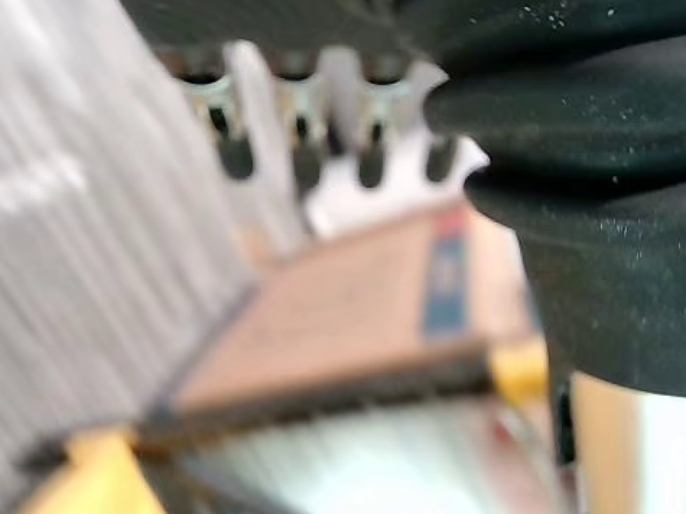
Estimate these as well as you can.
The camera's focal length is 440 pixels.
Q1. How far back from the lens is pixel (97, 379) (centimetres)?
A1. About 68.1 centimetres.

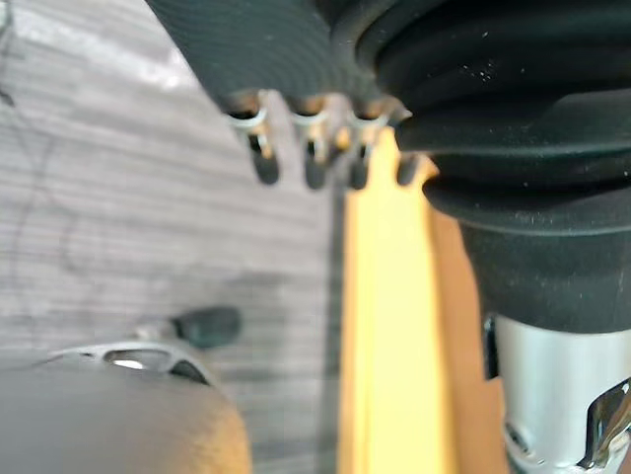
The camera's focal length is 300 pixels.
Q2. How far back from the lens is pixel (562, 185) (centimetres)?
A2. About 5.1 centimetres.

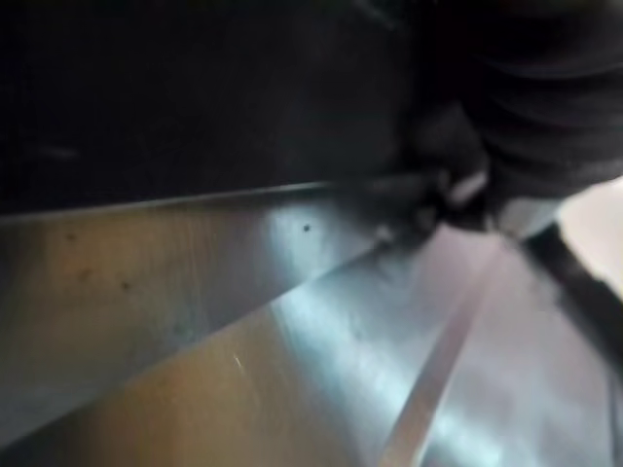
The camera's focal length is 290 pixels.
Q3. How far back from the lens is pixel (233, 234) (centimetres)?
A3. About 10.8 centimetres.

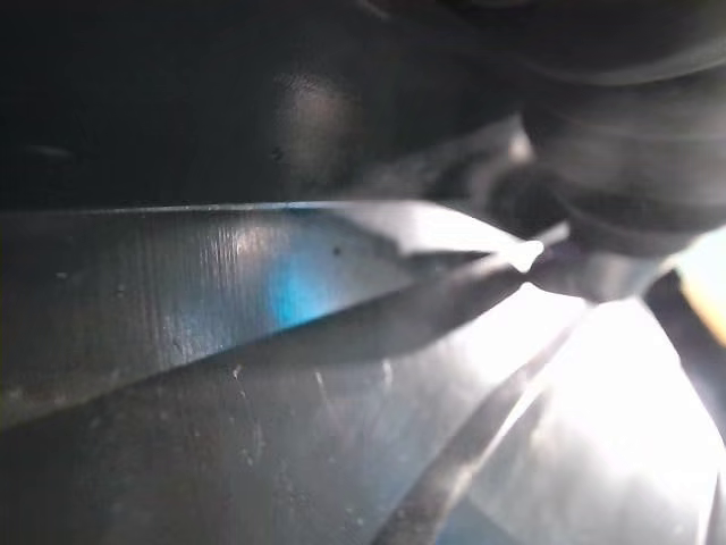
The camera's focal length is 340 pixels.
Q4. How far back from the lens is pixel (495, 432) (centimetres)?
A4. About 12.7 centimetres.

